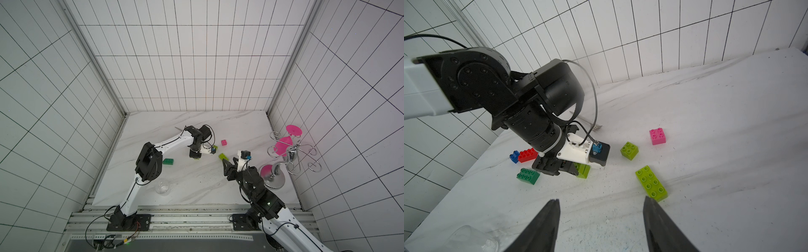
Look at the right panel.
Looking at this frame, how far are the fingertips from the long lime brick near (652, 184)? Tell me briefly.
The long lime brick near (652, 184) is 8.6 inches away.
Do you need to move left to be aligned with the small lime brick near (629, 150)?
no
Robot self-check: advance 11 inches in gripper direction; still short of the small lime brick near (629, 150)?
no
